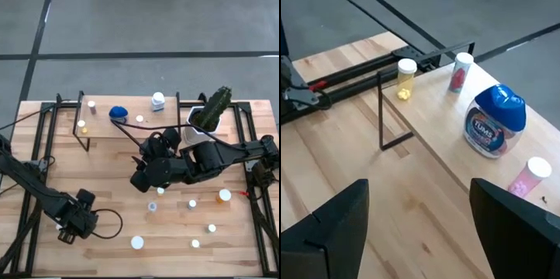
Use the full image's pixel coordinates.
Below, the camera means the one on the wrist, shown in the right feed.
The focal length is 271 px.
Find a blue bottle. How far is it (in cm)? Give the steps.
Pixel: (495, 122)
Endpoints: (471, 103), (518, 140)
Size in pixels = √((518 - 471)² + (140 - 103)²) = 60 px
Physical size ≈ 7.4 cm
Distance from the camera = focal length · physical size / size in pixels = 271 · 7.4 / 60 = 33.4 cm
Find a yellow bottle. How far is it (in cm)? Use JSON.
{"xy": [408, 76], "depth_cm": 39.3}
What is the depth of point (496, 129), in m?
0.329
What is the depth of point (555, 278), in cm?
6.0
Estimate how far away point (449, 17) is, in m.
2.566
